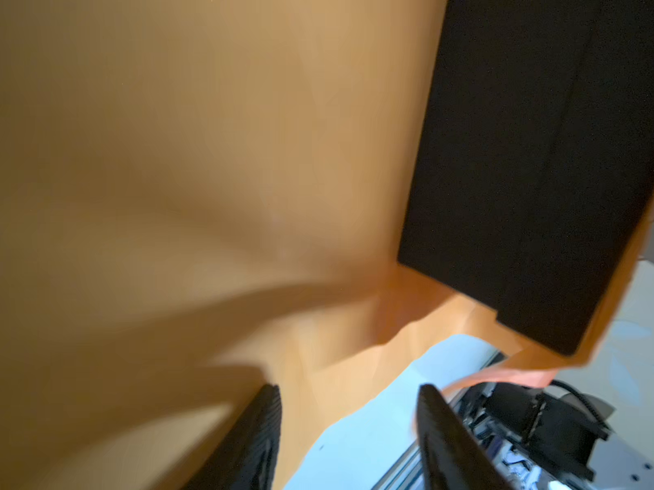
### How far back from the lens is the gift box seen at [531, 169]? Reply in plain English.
Around 8.7 cm.

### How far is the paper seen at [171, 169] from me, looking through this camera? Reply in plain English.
Around 6.1 cm.

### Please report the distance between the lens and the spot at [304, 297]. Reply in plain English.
I'd say 9.9 cm.

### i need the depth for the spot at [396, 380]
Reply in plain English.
18.2 cm, roughly.

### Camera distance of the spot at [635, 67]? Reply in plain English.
Estimated at 6.6 cm.

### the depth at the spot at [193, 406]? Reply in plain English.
Close to 8.4 cm.

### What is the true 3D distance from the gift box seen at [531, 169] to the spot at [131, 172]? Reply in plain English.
The distance is about 11.2 cm.

